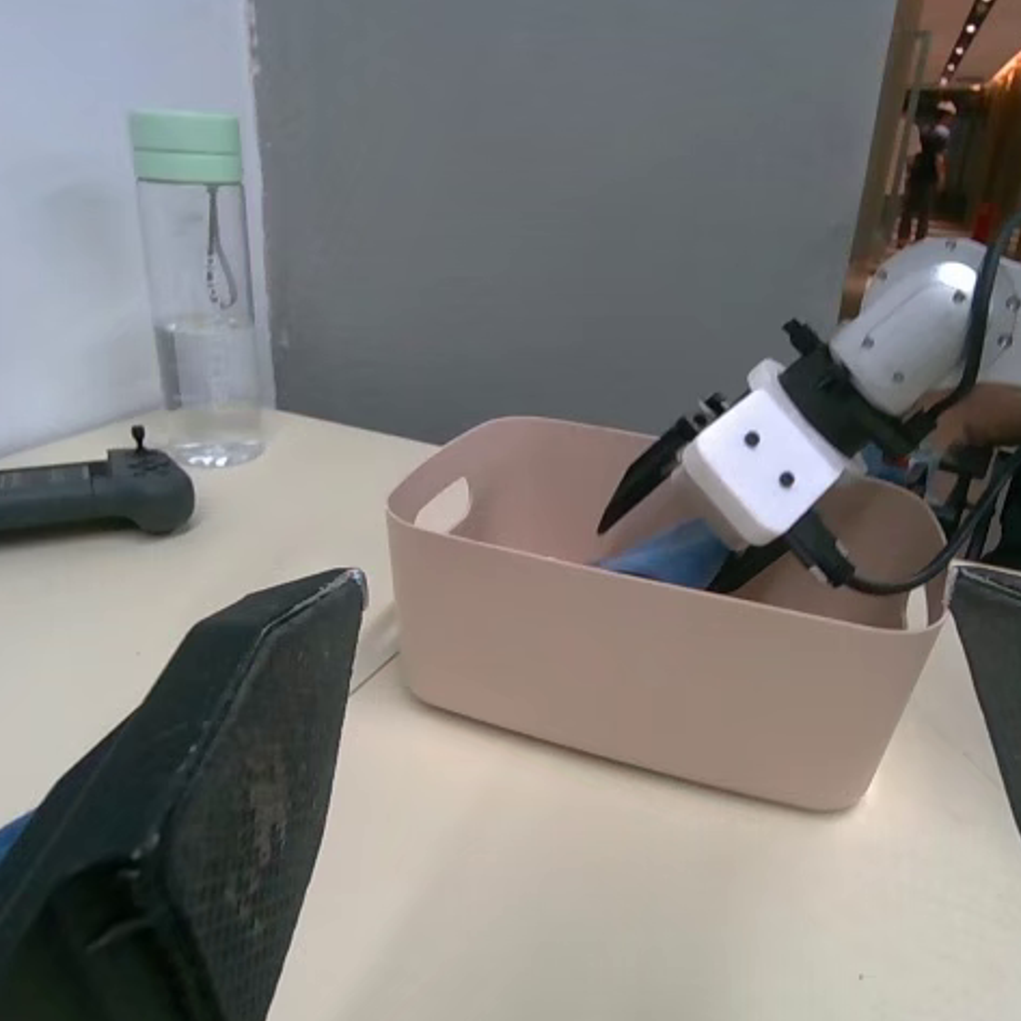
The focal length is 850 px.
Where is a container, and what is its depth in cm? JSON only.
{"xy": [186, 152], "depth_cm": 55.3}
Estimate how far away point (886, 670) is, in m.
0.305
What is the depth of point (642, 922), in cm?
28.5
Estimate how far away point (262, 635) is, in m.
0.075
